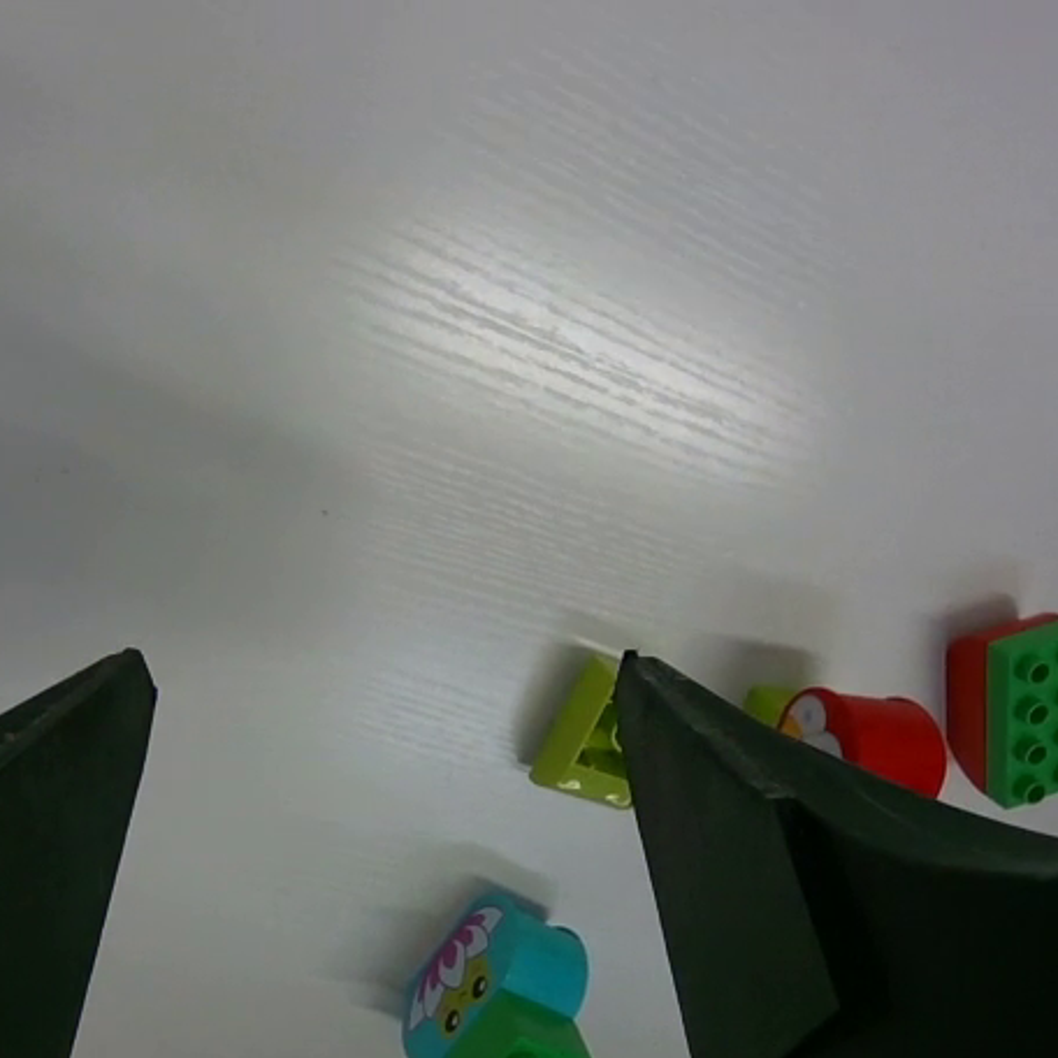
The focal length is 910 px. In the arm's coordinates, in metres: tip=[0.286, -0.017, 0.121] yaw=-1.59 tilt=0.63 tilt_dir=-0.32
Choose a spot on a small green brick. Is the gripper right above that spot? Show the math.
Small green brick: at (1040, 690)
Spot straight below the gripper: (308, 516)
Gap right in the image ≈ 0.236 m
Gap up in the image ≈ -0.064 m
Image right, in the arm's axes = (cos(yaw), sin(yaw)) = (cos(-1.59), sin(-1.59)) = (-0.019, -1.000)
Image up, in the arm's axes = (-sin(yaw), cos(yaw)) = (1.000, -0.019)
Move = gap right × image right + gap up × image up = 0.236 × (-0.019, -1.000) + (-0.064) × (1.000, -0.019) = (-0.068, -0.235) m
Target = tip + move = (0.286, -0.017) + (-0.068, -0.235) = (0.218, -0.252) m
Length of the move = √((-0.068)² + (-0.235)²) = 0.245 m
Lined up (within 0.02 m)? 0.245 ≥ 0.02, so no
